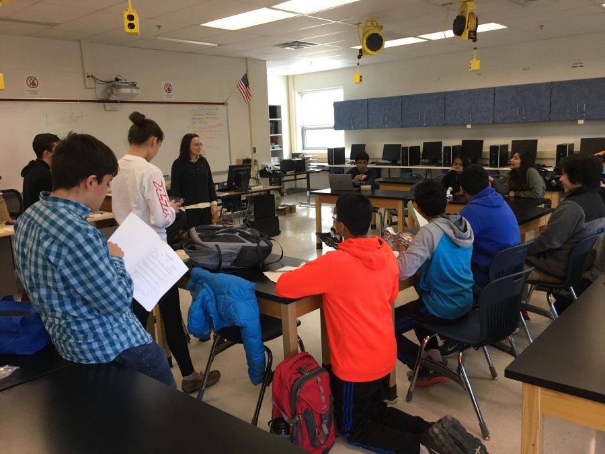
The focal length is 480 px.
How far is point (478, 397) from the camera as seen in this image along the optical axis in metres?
2.57

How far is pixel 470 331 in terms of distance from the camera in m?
2.34

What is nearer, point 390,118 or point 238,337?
point 238,337

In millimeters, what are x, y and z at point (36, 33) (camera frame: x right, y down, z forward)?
(-3236, -2348, 5832)

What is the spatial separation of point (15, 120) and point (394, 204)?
4730 mm

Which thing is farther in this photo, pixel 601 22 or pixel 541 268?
pixel 601 22

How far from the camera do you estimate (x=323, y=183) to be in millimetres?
11461

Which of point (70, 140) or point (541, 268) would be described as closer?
point (70, 140)

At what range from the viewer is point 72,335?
1.40 metres

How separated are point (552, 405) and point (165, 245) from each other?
53.4 inches

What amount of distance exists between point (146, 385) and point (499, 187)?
15.1 feet

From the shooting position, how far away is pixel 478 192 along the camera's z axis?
299cm

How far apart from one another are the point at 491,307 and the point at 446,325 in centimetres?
31

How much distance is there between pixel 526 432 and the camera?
52.8 inches

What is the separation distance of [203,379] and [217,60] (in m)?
6.65

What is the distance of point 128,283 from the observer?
142cm

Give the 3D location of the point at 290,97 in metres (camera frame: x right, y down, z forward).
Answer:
(-0.30, -3.11, 11.54)

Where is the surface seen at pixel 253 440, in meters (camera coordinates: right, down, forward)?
(-0.10, 0.46, 1.03)

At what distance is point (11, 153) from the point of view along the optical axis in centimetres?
593

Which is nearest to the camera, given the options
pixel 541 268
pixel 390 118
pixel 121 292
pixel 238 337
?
pixel 121 292

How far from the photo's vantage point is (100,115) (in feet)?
22.0

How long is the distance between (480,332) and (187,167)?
123 inches

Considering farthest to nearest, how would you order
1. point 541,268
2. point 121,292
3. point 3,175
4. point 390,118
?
point 390,118, point 3,175, point 541,268, point 121,292
